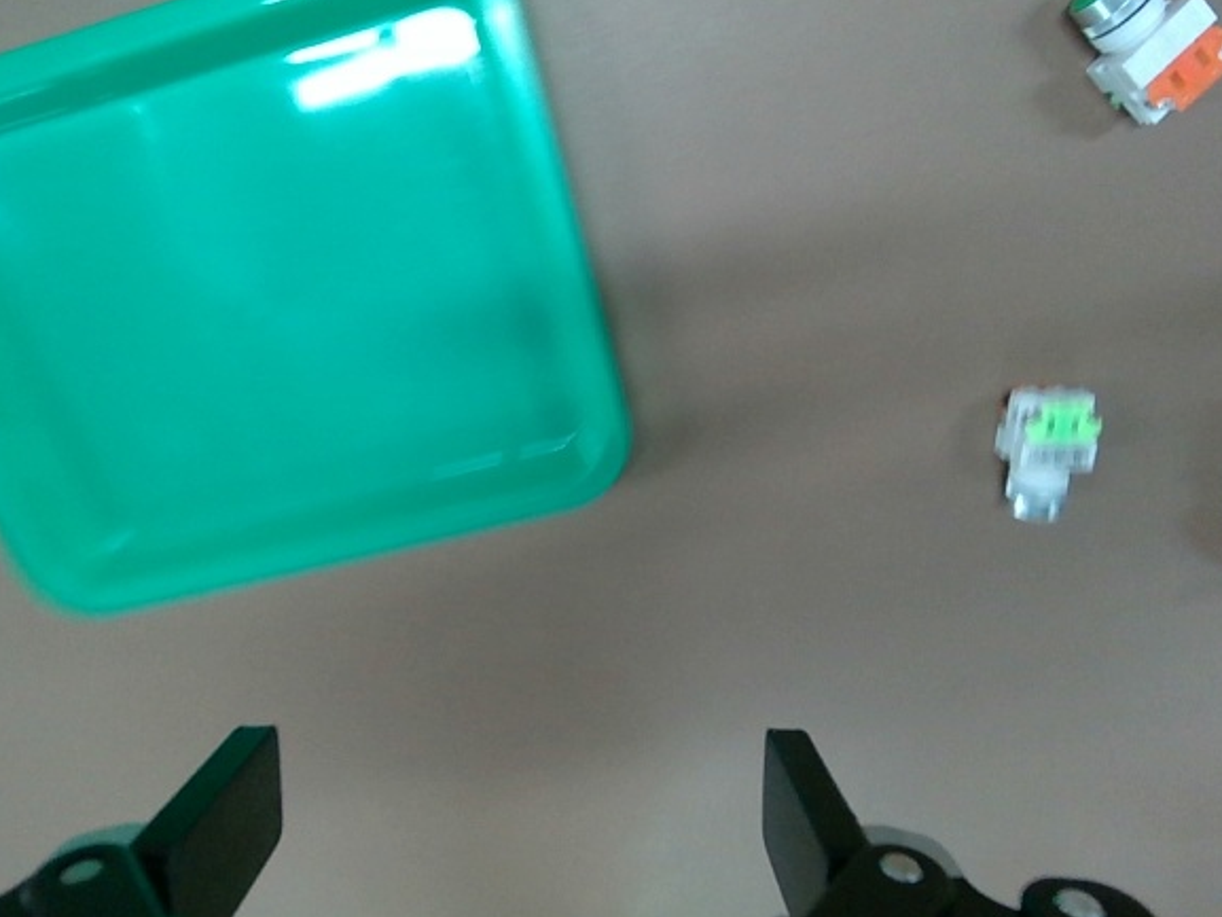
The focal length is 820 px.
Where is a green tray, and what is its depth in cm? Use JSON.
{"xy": [246, 312], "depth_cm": 41.2}
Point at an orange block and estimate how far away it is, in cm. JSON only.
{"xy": [1201, 62], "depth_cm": 34.5}
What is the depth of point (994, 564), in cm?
45.6
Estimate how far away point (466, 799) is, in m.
0.52
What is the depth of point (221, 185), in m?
0.39
